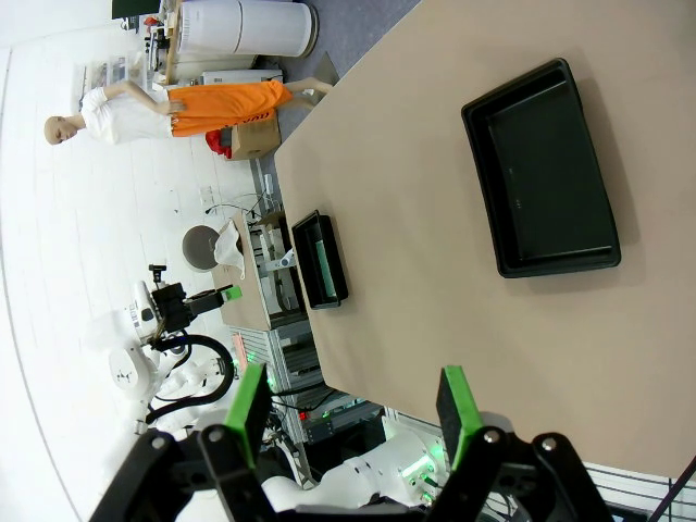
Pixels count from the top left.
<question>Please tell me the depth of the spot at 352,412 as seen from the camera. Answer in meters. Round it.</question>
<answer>approximately 2.01m</answer>
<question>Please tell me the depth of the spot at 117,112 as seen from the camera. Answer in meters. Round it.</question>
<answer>approximately 1.75m</answer>
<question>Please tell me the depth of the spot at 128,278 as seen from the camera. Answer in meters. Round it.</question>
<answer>approximately 2.89m</answer>
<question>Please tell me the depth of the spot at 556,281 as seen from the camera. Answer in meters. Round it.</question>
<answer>approximately 0.36m</answer>
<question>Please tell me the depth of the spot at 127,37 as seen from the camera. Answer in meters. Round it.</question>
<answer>approximately 2.99m</answer>
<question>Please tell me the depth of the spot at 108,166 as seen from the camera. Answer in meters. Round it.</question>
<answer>approximately 2.89m</answer>
